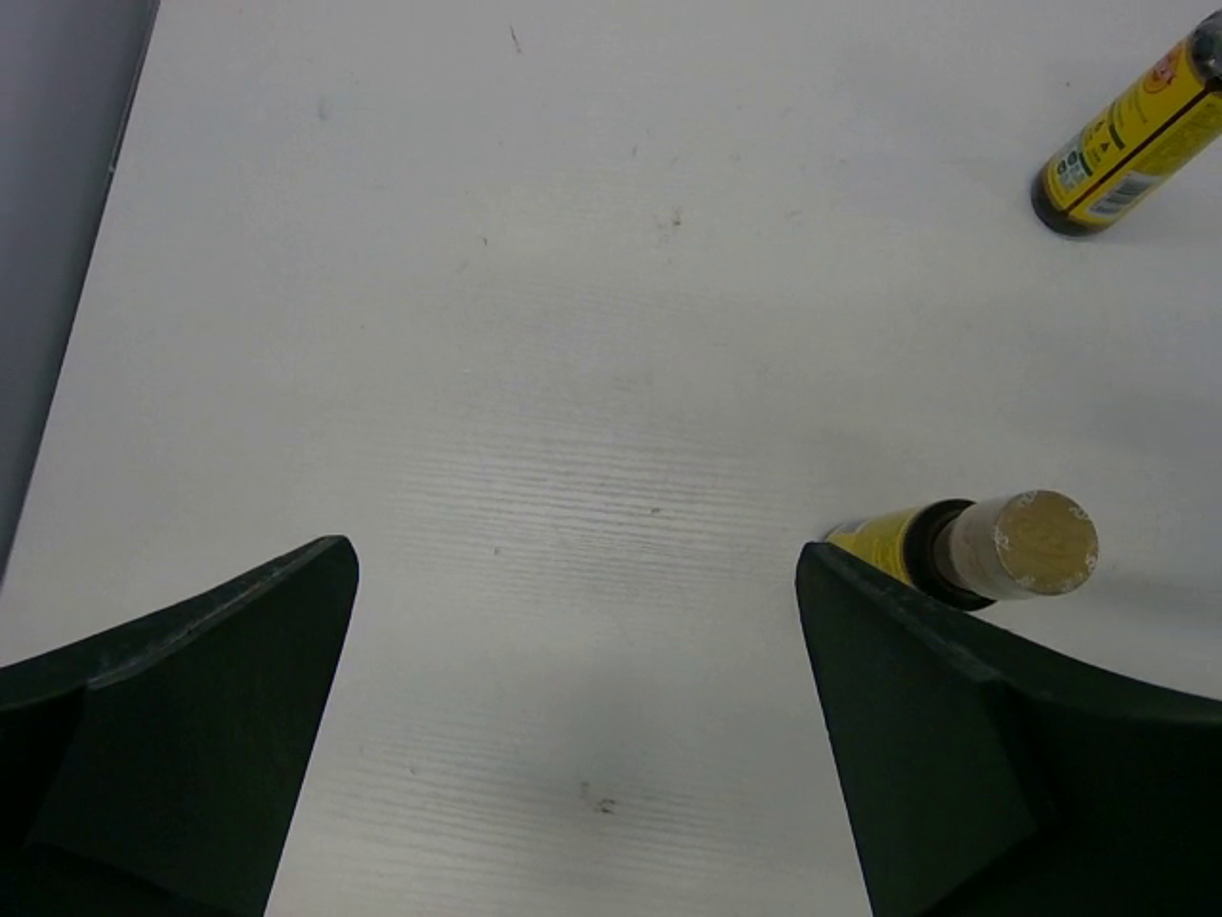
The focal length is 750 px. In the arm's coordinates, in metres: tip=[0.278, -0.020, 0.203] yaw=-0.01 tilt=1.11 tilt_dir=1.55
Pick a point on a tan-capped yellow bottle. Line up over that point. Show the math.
Tan-capped yellow bottle: pixel (1020, 545)
Where the gripper would land: (582, 603)
Offset right in the picture: about 0.113 m
Offset up in the picture: about 0.007 m
Picture right, in the arm's axes = (cos(yaw), sin(yaw)) = (cos(-0.01), sin(-0.01)) = (1.000, -0.010)
Picture up, in the arm's axes = (-sin(yaw), cos(yaw)) = (0.010, 1.000)
Move = offset right * picture right + offset up * picture up = 0.113 * (1.000, -0.010) + 0.007 * (0.010, 1.000) = (0.113, 0.006) m
Target = tip + move = (0.278, -0.020) + (0.113, 0.006) = (0.391, -0.014) m
Distance to move = sqrt(0.113^2 + 0.006^2) = 0.113 m
Lined up before moving (within 0.02 m)? 0.113 >= 0.02, so no
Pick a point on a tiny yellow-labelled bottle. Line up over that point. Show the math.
Tiny yellow-labelled bottle: pixel (1142, 138)
Where the gripper would land: (582, 603)
Offset right in the picture: about 0.230 m
Offset up in the picture: about 0.184 m
Picture right, in the arm's axes = (cos(yaw), sin(yaw)) = (cos(-0.01), sin(-0.01)) = (1.000, -0.010)
Picture up, in the arm's axes = (-sin(yaw), cos(yaw)) = (0.010, 1.000)
Move = offset right * picture right + offset up * picture up = 0.230 * (1.000, -0.010) + 0.184 * (0.010, 1.000) = (0.232, 0.182) m
Target = tip + move = (0.278, -0.020) + (0.232, 0.182) = (0.510, 0.162) m
Distance to move = sqrt(0.232^2 + 0.182^2) = 0.295 m
Lined up before moving (within 0.02 m)? 0.295 >= 0.02, so no
